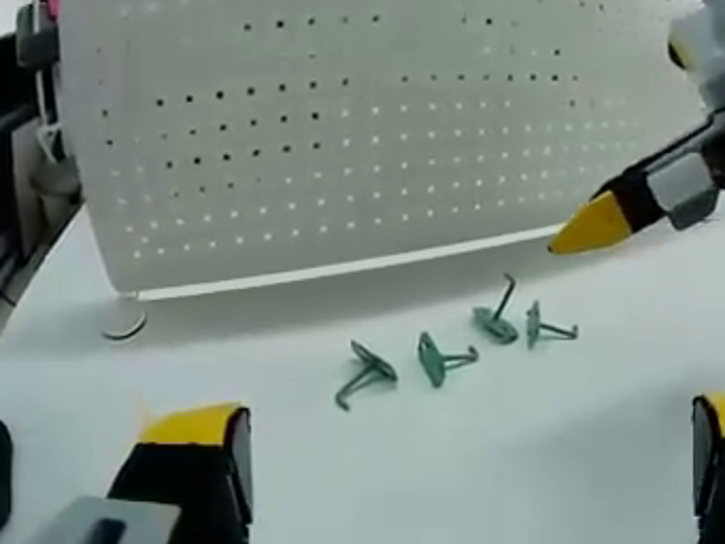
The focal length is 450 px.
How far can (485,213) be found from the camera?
0.442m

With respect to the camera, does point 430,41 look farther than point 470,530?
Yes

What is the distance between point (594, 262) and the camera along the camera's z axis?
0.419 m

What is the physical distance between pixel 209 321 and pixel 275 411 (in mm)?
122

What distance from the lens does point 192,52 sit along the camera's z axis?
30.4 cm

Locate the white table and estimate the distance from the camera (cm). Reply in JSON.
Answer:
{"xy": [475, 528], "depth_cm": 21.3}

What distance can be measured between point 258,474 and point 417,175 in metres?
0.286

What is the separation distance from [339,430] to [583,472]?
0.503ft

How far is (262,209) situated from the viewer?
15.25 inches

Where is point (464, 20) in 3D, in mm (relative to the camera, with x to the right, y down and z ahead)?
(80, -214, 333)

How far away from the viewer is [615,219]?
0.204 m

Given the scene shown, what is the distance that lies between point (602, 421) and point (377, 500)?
15.3 centimetres

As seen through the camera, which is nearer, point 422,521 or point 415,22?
point 422,521

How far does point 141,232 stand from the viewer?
372 millimetres

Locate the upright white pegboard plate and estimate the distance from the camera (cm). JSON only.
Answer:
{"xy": [347, 60], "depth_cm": 33.4}

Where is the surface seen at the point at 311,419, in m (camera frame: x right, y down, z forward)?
(-0.037, 0.099, 0.290)

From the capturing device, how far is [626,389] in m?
0.275

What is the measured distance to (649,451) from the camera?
228mm
